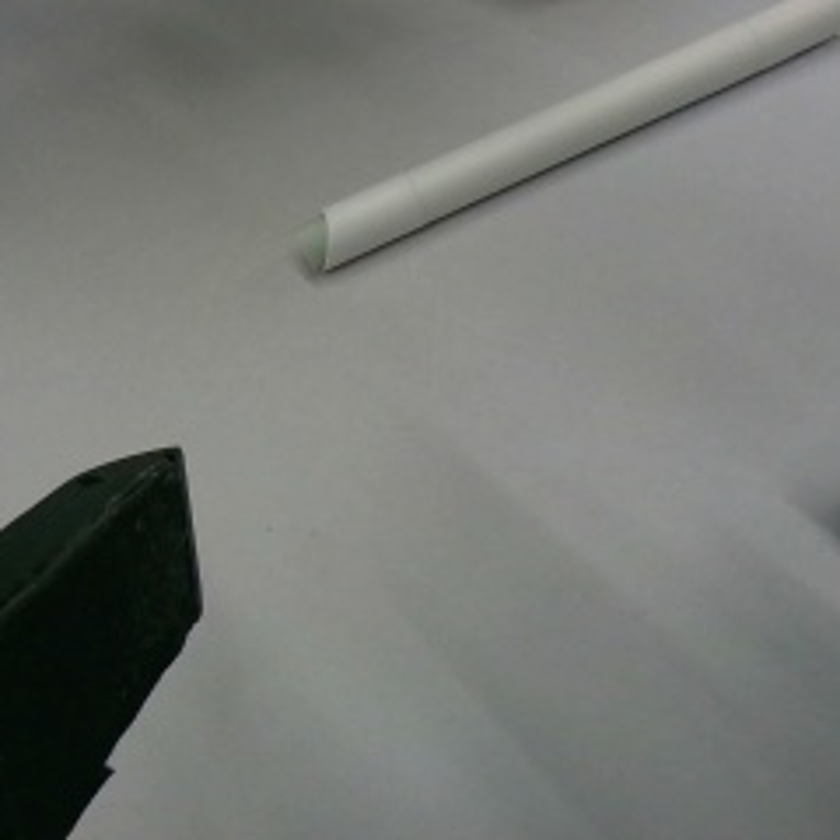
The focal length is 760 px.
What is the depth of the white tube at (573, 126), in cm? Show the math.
Physical size ≈ 1.3 cm
Opposite edges: (562, 102), (585, 153)
Size in pixels = √((585 − 562)² + (153 − 102)²) = 56 px
Distance from the camera = focal length × physical size / size in pixels = 760 × 1.3 / 56 = 17.6 cm
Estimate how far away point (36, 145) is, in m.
0.213
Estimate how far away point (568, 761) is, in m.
0.116
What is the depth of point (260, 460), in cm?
15.1
